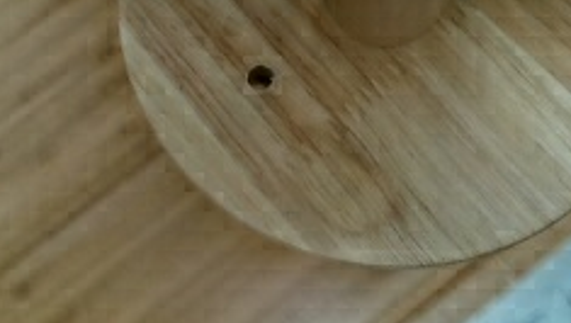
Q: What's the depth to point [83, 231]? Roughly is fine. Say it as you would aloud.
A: thirty-three centimetres
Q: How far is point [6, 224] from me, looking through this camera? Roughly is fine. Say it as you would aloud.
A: thirty-three centimetres
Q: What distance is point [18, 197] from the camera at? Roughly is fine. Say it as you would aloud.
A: thirty-three centimetres
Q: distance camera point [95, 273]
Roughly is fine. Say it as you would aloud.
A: thirty-two centimetres
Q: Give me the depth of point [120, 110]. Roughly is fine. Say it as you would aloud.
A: thirty-four centimetres
